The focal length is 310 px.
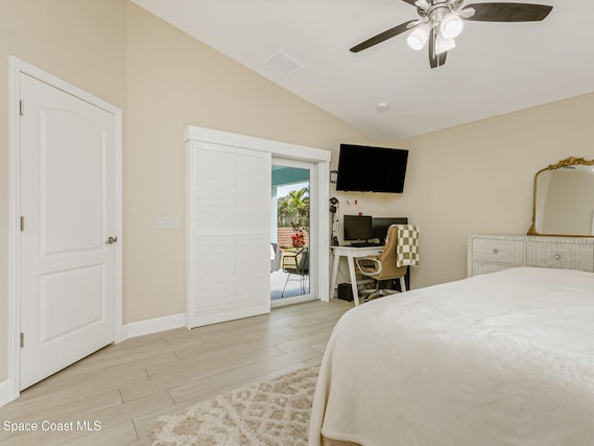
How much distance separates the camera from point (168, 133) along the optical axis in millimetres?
3158

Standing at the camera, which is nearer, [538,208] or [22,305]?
[22,305]

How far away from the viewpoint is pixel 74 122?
7.80 ft

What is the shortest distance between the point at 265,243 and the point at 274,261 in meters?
0.56

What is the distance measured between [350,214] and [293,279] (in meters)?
1.26

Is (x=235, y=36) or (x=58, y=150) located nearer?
(x=58, y=150)

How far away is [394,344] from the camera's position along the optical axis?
3.68 feet

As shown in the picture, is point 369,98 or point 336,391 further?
point 369,98

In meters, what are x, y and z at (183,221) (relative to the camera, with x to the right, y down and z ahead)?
(-1.18, -0.01, 3.25)

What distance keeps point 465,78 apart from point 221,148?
2.66 meters

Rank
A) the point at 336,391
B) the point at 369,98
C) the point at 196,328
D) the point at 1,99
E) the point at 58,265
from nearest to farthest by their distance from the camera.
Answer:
1. the point at 336,391
2. the point at 1,99
3. the point at 58,265
4. the point at 196,328
5. the point at 369,98

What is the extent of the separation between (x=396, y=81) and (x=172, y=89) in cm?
240

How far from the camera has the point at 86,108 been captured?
2.48m

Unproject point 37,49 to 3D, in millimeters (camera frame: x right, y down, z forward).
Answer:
(-1760, -1173, 2114)

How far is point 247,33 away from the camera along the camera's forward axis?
320 cm

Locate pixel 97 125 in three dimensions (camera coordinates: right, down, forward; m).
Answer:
(-1.65, -0.80, 2.59)

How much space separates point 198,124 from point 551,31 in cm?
323

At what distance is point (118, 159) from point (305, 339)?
235 centimetres

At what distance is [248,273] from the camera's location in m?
3.59

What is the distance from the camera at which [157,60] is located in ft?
10.2

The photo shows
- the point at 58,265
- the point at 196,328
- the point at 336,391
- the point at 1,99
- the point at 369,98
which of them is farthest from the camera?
the point at 369,98

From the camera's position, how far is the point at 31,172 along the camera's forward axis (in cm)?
207

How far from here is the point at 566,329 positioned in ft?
3.54
